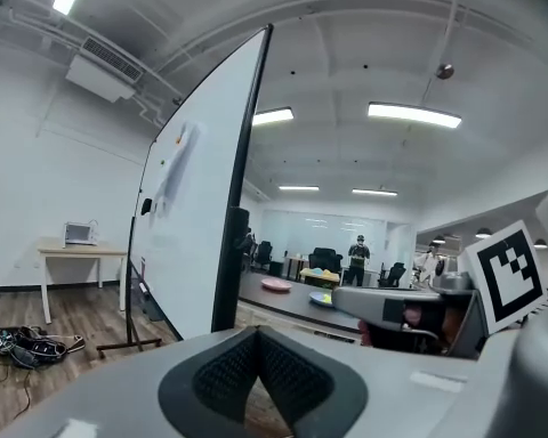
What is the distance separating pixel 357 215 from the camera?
518.3cm

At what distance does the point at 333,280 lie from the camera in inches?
96.89

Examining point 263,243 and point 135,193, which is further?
point 263,243

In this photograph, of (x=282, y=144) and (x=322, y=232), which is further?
(x=322, y=232)

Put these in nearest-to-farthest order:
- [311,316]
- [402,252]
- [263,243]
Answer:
[311,316], [402,252], [263,243]

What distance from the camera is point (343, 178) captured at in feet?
17.984

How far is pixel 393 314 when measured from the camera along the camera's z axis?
0.111 m

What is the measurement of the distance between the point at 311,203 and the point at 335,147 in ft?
6.844

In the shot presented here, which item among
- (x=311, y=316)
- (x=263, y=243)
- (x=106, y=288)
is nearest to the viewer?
(x=311, y=316)

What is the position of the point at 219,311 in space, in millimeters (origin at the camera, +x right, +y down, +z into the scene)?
(-86, 147, 240)

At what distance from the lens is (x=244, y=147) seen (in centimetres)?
29.1

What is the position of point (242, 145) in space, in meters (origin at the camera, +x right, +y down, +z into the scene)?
(-0.053, -0.129, 0.290)

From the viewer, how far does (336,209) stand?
215.12 inches

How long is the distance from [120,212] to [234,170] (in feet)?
9.936

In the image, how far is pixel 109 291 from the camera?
1710 mm

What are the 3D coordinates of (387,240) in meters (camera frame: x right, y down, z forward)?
(3.442, 0.552, 4.737)

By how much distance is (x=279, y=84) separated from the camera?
253.6 centimetres

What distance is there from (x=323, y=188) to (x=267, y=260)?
3.094 metres

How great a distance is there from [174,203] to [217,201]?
24.4 cm

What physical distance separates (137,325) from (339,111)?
4397 millimetres

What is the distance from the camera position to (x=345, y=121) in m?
3.167

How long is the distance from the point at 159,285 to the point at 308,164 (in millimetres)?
5472

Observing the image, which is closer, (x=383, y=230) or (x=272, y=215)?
(x=383, y=230)
